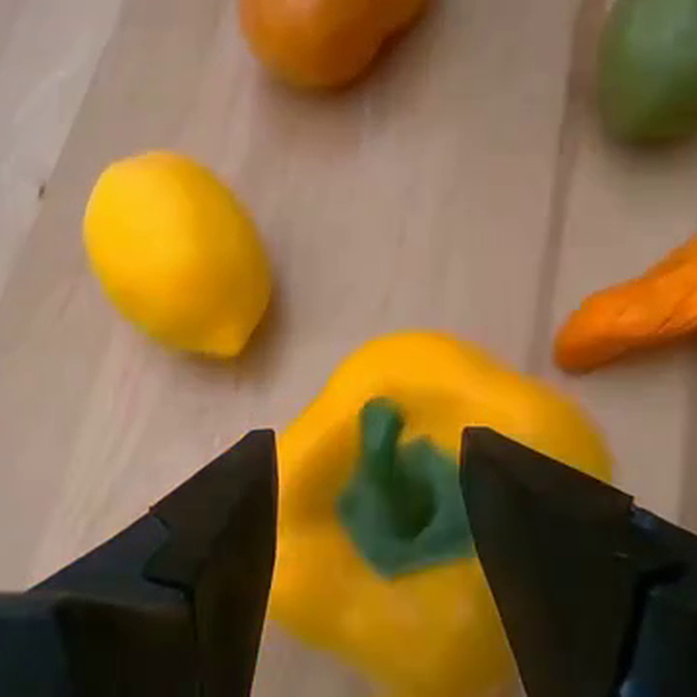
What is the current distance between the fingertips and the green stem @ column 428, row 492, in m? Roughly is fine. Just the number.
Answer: 0.02
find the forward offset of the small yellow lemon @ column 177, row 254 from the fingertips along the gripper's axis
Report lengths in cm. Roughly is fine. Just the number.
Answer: 8
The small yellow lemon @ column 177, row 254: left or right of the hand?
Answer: left
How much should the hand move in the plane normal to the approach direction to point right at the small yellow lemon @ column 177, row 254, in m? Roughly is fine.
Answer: left by 0.05, up by 0.02
